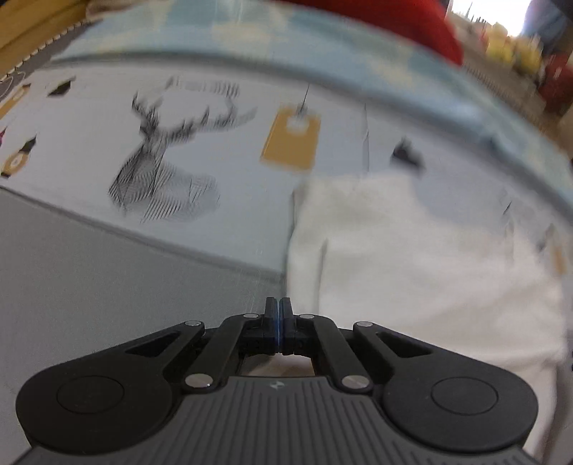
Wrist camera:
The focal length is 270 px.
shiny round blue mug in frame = no
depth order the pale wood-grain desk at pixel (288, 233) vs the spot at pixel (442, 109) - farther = can't see any pale wood-grain desk
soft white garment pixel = (411, 258)
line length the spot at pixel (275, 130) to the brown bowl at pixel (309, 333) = not in frame
